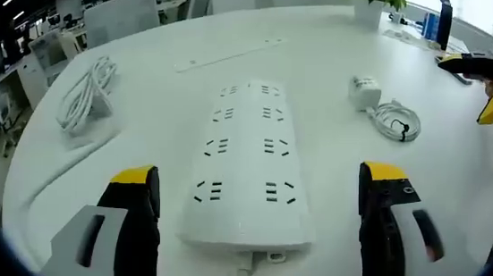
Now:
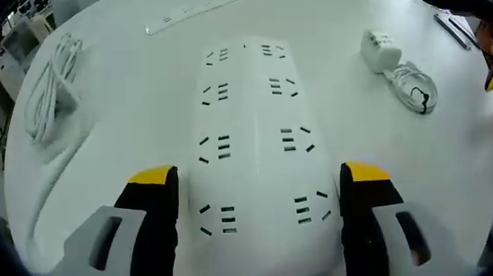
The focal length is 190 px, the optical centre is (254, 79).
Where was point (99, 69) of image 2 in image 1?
[131, 91]
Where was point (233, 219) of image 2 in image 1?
[219, 190]
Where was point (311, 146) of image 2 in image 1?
[286, 152]
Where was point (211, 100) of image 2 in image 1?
[219, 118]
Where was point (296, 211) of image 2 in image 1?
[266, 191]
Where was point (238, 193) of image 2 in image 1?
[226, 174]
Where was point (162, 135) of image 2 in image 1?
[179, 142]
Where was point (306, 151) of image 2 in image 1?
[281, 155]
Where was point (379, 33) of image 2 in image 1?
[363, 77]
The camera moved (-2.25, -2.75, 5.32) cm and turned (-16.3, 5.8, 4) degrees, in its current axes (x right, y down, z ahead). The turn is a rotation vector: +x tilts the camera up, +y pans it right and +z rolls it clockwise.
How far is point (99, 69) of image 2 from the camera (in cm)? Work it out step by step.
In image 1: (131, 91)
Lens distortion: too large to triangulate
Depth by eye ≈ 21.6 cm
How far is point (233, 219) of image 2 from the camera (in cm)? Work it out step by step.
In image 1: (219, 190)
Lens distortion: too large to triangulate
Depth by eye ≈ 7.9 cm
